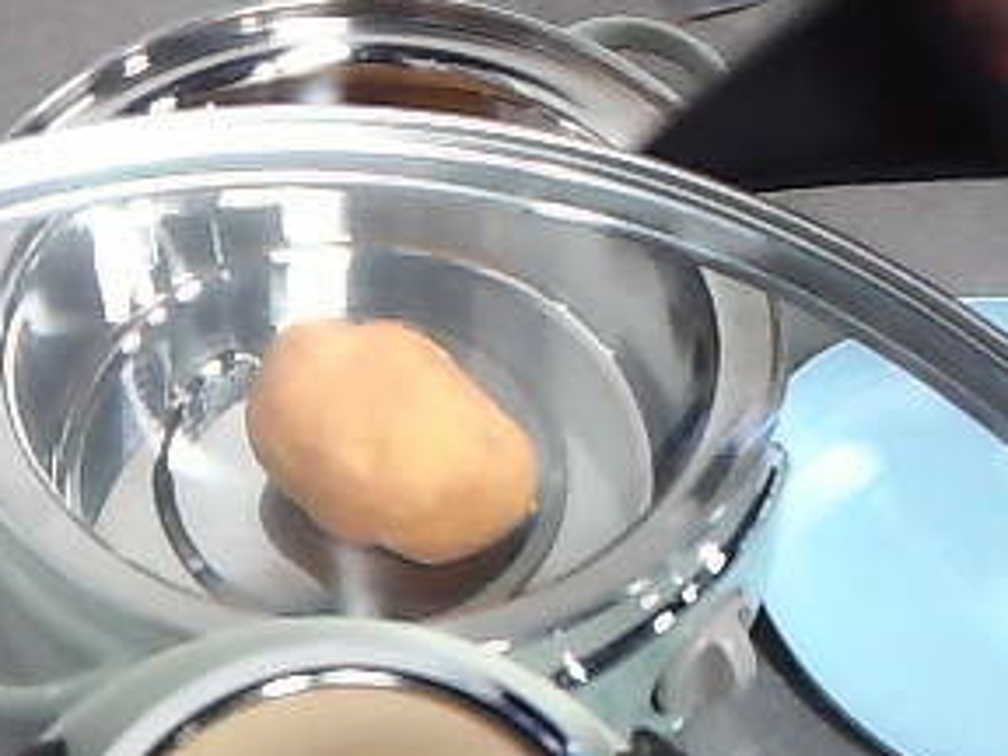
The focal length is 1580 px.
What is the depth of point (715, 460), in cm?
41.4
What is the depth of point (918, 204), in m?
0.63
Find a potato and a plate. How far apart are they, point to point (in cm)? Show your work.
Potato: pixel (376, 432), depth ≈ 45.8 cm
Plate: pixel (943, 596), depth ≈ 52.9 cm
Difference in the image plane ≈ 19.7 cm
Depth difference = 52.9 - 45.8 = 7.1 cm
Straight-line distance = √(difference in the image plane² + depth difference²) = √(19.7² + 7.1²) = 20.9 cm
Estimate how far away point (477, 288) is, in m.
0.51
